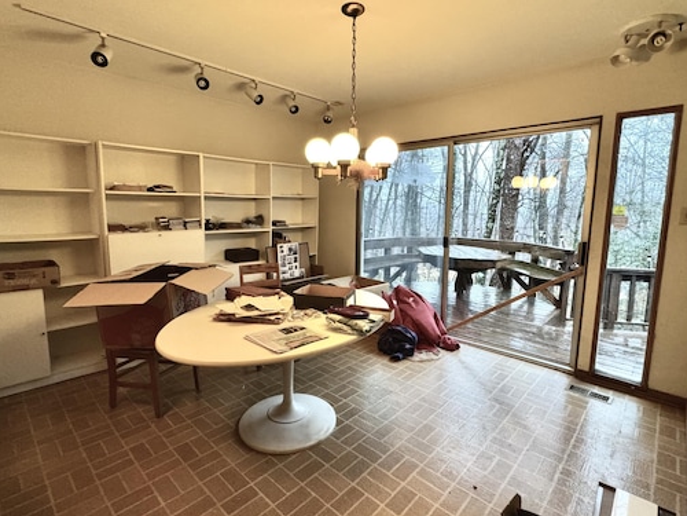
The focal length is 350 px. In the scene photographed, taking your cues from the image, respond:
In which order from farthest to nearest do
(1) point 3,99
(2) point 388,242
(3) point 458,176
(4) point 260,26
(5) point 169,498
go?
(2) point 388,242
(3) point 458,176
(1) point 3,99
(4) point 260,26
(5) point 169,498

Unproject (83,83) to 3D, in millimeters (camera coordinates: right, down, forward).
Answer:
(-2234, -1502, 3031)

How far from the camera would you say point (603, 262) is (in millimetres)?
2872

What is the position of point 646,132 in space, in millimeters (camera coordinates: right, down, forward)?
(2337, -964, 2629)

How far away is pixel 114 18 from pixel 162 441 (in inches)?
105

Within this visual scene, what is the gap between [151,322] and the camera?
2399mm

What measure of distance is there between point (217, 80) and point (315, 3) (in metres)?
1.64

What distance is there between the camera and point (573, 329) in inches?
122

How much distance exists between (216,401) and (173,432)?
39 cm

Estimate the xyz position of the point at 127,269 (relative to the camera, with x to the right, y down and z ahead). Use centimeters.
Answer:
(-188, 9, 308)

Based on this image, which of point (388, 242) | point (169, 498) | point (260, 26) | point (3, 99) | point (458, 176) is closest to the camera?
point (169, 498)

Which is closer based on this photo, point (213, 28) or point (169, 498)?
point (169, 498)

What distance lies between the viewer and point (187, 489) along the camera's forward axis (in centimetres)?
186

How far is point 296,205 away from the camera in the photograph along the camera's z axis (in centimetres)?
484

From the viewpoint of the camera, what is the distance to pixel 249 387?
2.86 m

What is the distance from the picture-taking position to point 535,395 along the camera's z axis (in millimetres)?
2754

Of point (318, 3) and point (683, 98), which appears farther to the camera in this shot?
point (683, 98)

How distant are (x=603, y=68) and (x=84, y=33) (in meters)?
3.86

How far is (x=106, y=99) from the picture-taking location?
10.4ft

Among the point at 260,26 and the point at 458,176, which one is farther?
the point at 458,176

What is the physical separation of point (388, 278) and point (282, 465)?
302 cm

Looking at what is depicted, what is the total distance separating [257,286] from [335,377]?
102cm

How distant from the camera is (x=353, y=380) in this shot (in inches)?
117
